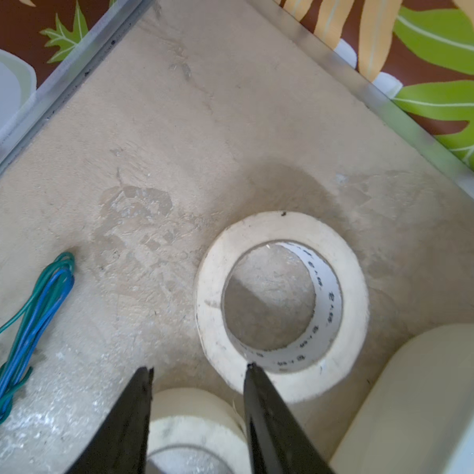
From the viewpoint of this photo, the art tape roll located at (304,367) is 17 centimeters away.
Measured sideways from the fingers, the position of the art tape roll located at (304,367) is 7 centimeters to the right.
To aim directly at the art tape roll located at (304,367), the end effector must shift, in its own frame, down.
